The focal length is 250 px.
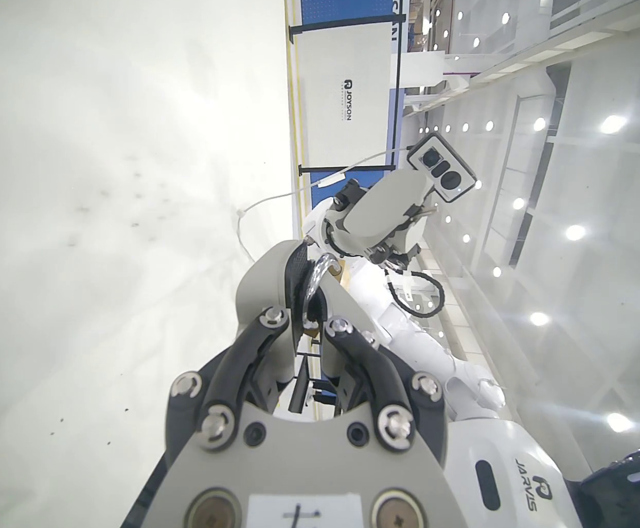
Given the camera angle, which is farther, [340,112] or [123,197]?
[340,112]

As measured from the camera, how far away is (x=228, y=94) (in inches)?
12.65

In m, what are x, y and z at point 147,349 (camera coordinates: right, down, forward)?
(-0.168, 0.084, 0.228)

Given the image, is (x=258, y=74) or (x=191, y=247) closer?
(x=191, y=247)

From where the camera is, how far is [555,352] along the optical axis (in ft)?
21.037

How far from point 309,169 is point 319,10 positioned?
5.157 ft

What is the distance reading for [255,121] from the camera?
41.5 cm

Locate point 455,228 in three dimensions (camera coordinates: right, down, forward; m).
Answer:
(5.762, -1.528, 10.540)

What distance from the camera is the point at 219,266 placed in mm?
346

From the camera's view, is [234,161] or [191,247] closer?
[191,247]

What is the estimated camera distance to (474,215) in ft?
31.880

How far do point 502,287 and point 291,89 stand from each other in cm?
892.7

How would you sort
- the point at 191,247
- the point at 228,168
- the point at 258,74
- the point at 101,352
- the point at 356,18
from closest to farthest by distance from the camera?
the point at 101,352 < the point at 191,247 < the point at 228,168 < the point at 258,74 < the point at 356,18

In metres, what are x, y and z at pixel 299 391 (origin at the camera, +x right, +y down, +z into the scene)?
(-0.190, 1.168, 2.219)

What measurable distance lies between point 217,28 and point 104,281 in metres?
0.323

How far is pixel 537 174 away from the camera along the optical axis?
7405 mm

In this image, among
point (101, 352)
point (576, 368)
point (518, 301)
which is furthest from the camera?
point (518, 301)

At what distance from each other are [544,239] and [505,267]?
146.5cm

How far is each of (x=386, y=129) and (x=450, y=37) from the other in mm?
10830

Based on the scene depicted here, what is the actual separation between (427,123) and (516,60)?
15.378ft

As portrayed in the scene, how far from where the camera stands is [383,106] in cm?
263.9

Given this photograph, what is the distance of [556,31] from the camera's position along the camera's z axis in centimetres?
570.6

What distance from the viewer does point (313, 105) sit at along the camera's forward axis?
277.7cm
